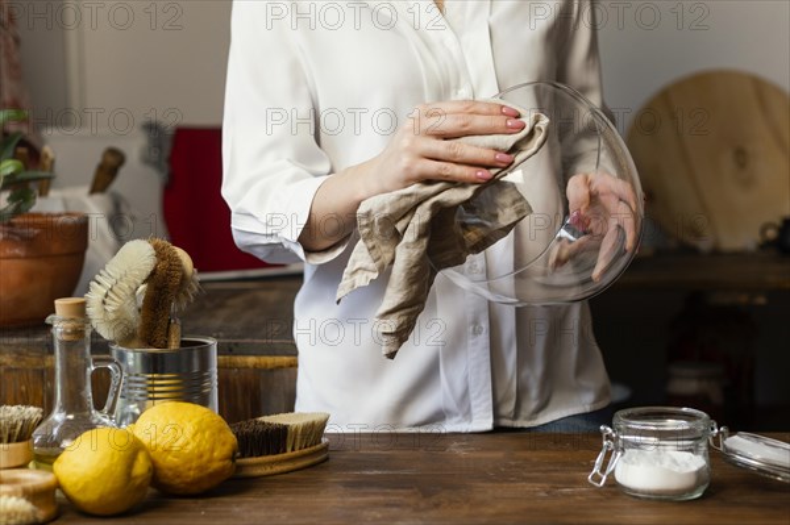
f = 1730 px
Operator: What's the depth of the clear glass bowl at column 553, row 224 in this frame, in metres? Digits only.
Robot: 1.760
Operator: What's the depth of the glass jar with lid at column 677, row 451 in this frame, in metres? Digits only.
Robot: 1.602
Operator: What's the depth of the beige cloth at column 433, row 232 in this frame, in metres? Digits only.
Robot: 1.736
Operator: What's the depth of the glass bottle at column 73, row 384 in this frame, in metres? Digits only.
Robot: 1.685
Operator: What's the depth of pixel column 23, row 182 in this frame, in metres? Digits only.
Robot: 2.566
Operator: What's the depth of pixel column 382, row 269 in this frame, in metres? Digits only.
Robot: 1.743
